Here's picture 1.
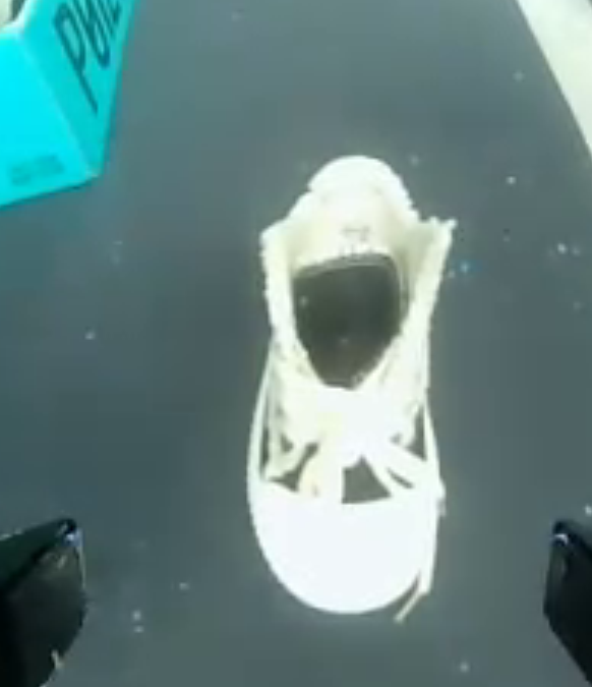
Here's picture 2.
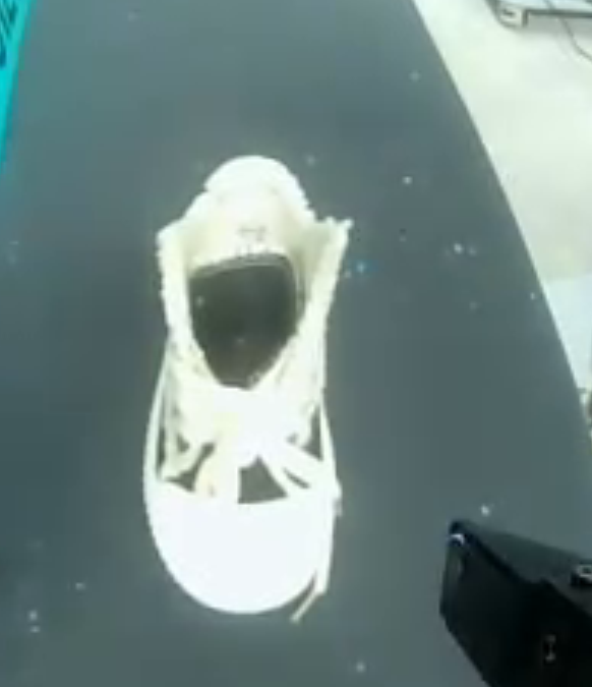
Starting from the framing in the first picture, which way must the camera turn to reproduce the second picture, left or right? right
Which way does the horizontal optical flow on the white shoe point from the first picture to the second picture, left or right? left
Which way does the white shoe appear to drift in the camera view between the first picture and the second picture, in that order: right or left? left
